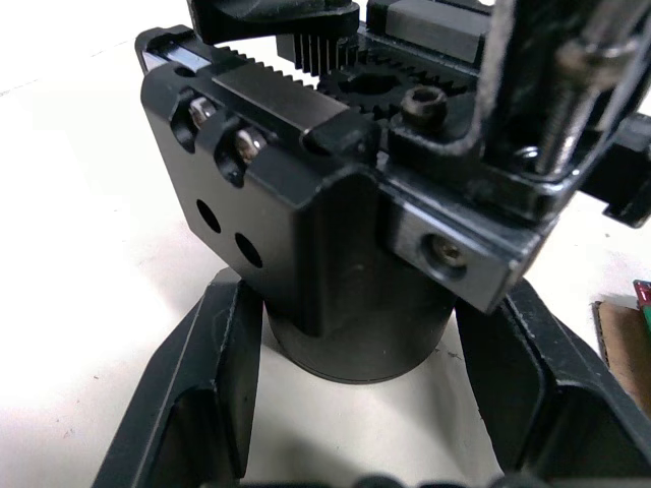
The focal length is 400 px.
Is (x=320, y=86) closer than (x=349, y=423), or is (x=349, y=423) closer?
(x=320, y=86)

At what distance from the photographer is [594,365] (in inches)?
2.29

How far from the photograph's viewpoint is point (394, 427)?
8.3 cm

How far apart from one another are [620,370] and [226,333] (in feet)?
0.291

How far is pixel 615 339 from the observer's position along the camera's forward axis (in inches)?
3.73

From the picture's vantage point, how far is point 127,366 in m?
0.091

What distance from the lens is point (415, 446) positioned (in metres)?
0.080

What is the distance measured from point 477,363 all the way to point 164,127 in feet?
0.227

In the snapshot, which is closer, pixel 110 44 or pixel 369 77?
pixel 369 77

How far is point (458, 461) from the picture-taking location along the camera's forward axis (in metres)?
0.079

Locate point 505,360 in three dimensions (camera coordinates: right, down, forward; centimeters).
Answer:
(3.1, 2.0, 6.7)

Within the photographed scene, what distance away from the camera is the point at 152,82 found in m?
0.062

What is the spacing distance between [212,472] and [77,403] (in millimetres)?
42

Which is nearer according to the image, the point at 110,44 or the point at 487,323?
the point at 487,323

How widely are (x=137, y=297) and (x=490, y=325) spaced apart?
0.084 m

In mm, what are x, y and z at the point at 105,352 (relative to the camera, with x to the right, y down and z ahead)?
(-51, 26, 93)

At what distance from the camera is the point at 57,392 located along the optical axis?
0.087 meters

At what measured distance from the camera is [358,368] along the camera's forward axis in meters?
0.080

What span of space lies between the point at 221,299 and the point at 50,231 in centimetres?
8.2

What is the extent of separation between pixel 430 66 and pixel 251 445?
0.259 feet

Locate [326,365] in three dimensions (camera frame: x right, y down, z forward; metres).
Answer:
(0.001, 0.025, 0.081)

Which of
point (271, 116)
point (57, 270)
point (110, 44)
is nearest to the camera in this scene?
point (271, 116)

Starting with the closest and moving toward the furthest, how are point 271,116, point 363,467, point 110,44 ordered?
point 271,116 → point 363,467 → point 110,44
